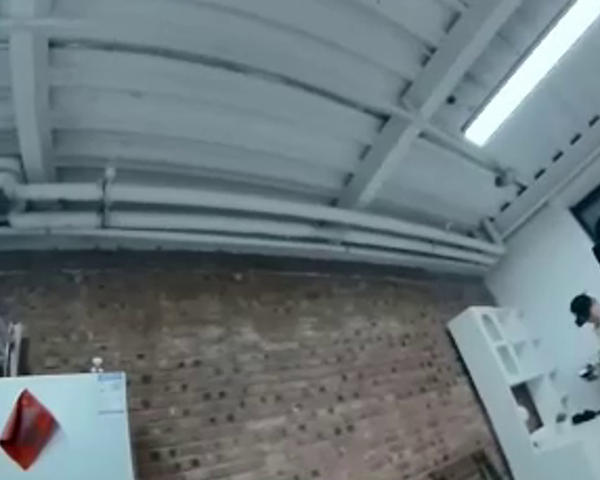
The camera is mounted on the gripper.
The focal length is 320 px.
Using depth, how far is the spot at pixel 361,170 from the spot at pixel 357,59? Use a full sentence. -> From the spot at pixel 361,170 to the spot at pixel 357,59 it is 2.2 ft.
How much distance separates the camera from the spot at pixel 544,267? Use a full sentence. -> The range from the camera to the spot at pixel 544,267 is 7.7 ft.
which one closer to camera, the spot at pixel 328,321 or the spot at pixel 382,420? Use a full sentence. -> In the comparison between the spot at pixel 328,321 and the spot at pixel 382,420, the closer to the camera is the spot at pixel 382,420.
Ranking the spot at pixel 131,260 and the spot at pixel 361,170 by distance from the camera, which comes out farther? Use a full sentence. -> Of the pair the spot at pixel 131,260 and the spot at pixel 361,170, the one farther out is the spot at pixel 361,170.
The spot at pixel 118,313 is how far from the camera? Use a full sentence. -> From the viewpoint of this photo, the spot at pixel 118,313 is 4.5 ft away.
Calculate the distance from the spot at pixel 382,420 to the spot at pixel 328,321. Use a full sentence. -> The vector from the spot at pixel 382,420 to the spot at pixel 328,321 has a length of 2.1 ft.
